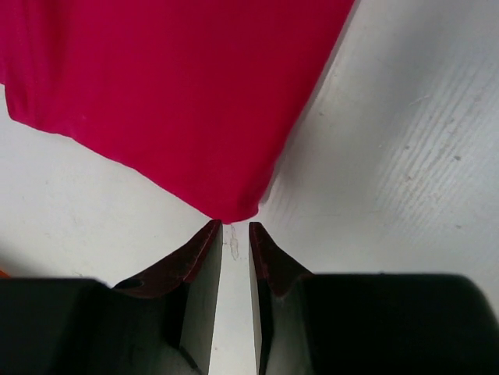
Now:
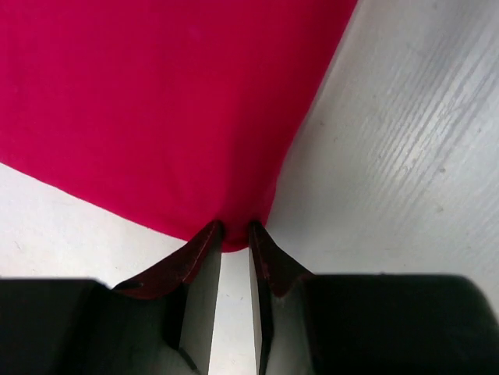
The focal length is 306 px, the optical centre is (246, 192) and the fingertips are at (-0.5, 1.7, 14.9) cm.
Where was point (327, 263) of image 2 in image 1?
[321, 226]
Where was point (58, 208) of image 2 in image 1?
[113, 184]
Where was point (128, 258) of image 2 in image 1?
[165, 227]
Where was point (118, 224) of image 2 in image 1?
[161, 198]
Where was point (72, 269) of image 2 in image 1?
[117, 240]
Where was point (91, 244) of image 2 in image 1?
[136, 215]
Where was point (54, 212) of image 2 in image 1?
[109, 188]
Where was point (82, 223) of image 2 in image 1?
[131, 198]
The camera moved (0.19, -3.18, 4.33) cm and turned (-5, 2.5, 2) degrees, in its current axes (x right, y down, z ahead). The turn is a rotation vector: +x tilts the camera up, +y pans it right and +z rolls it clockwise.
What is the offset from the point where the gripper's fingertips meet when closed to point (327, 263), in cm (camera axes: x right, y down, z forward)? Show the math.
Match in image 1: (321, 226)
Lens distortion: small
With the camera's turn undone = (321, 226) rotated by (5, -2.5, -2) degrees = (307, 197)
Parallax in y = 197 − 263 = -66 px
Pixels from centre = 197 − 192 = 5 px
Depth = (focal length × move down − pixels from centre × move ahead) / parallax = (306 × (-3.18) − 5 × 4.33) / (-66) = (-973.08 − 21.65) / (-66) = -994.73 / (-66) = 15.1 cm
Right of the camera = (x − centre x) × depth / focal length = (327 − 246) × 15.1 / 306 = 4.0 cm
Down from the camera = (y − centre y) × depth / focal length = (263 − 192) × 15.1 / 306 = 3.5 cm
From the fingertips = (right, down, depth) − fingertips = (4.0, 3.5, 15.1) − (-0.5, 1.7, 14.9) = (4.5, 1.8, 0.2) cm
Would the fingertips close on that exact spot? maybe
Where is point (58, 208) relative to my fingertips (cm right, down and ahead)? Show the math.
Match in image 1: (113, 184)
Lens distortion: small
With the camera's turn undone = (113, 184) rotated by (5, -2.5, -2) degrees = (95, 162)
Parallax in y = 162 − 208 = -46 px
Pixels from centre = 162 − 192 = -30 px
Depth = (focal length × move down − pixels from centre × move ahead) / parallax = (306 × (-3.18) − (-30) × 4.33) / (-46) = (-973.08 − (-129.9)) / (-46) = -843.18 / (-46) = 18.3 cm
Right of the camera ≈ -11.4 cm
Down from the camera ≈ 1.0 cm
From the fingertips = (right, down, depth) − fingertips = (-11.4, 1.0, 18.3) − (-0.5, 1.7, 14.9) = (-10.9, -0.7, 3.4) cm
Would the fingertips close on that exact spot? no
